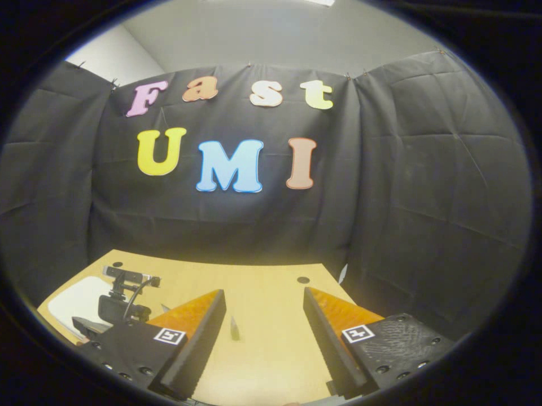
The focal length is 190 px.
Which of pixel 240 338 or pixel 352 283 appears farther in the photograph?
pixel 352 283

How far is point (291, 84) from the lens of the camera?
0.929 metres

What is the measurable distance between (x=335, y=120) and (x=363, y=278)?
1017mm

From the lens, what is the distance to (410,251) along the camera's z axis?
1.832 ft

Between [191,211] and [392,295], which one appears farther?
[191,211]

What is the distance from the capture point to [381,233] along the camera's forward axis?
731 mm

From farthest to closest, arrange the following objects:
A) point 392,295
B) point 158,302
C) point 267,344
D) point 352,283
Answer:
point 352,283 → point 392,295 → point 158,302 → point 267,344

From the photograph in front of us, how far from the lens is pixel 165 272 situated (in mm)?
626

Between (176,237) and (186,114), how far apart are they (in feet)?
2.741

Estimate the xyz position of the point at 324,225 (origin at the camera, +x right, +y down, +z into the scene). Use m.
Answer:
(0.293, 0.135, 0.945)

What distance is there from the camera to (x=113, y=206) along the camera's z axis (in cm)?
82.7

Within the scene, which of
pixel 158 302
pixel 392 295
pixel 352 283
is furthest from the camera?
pixel 352 283

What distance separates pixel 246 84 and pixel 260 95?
13.8cm

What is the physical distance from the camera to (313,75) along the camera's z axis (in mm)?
936

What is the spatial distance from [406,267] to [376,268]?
0.575 feet

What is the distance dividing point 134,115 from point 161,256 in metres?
1.047

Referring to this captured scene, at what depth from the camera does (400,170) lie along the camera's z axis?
659 mm

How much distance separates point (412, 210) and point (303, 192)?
22.30 inches

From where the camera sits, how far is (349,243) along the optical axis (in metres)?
0.945

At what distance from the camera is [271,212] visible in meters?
0.946

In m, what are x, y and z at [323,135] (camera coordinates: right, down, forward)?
(0.300, -0.437, 0.943)

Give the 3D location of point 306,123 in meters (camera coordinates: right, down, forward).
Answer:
(0.204, -0.516, 0.929)

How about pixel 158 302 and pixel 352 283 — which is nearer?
pixel 158 302
